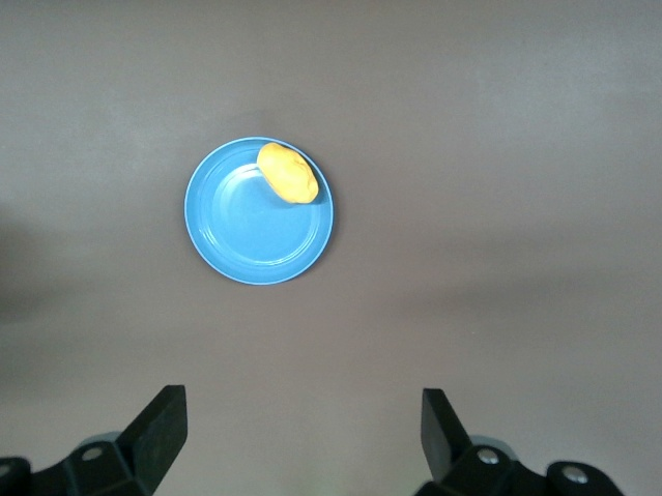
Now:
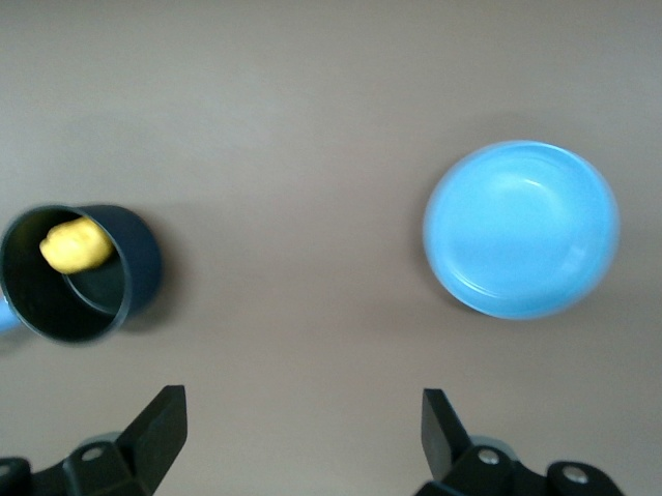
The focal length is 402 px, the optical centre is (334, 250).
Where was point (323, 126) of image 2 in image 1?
[97, 133]
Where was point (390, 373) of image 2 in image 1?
[185, 348]
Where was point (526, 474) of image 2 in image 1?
on the gripper
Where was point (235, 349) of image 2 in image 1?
[42, 340]
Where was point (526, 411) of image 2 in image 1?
[304, 370]
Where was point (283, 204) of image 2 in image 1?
[70, 204]
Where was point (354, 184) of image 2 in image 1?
[131, 184]
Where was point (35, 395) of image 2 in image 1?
out of view
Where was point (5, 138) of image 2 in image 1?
out of view
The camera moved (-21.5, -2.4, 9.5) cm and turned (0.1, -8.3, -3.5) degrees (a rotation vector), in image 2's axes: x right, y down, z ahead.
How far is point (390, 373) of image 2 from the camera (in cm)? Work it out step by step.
Match in image 1: (185, 348)
Lens distortion: small
Without the rotation = (185, 348) rotated by (-0.1, 8.3, 3.5) degrees = (243, 337)
Disparity in x = 243 - 390 = -147 px
Pixels from centre = 243 - 334 = -91 px
Depth = (focal length × move right - pixels from centre × move ahead) / disparity = (402 × (-21.5) - (-91) × 9.5) / (-147) = (-8643 - (-864.5)) / (-147) = -7778.5 / (-147) = 52.9 cm
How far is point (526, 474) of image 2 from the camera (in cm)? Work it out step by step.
Match in image 1: it moves with the camera, so can't triangulate
Depth ≈ 10.5 cm
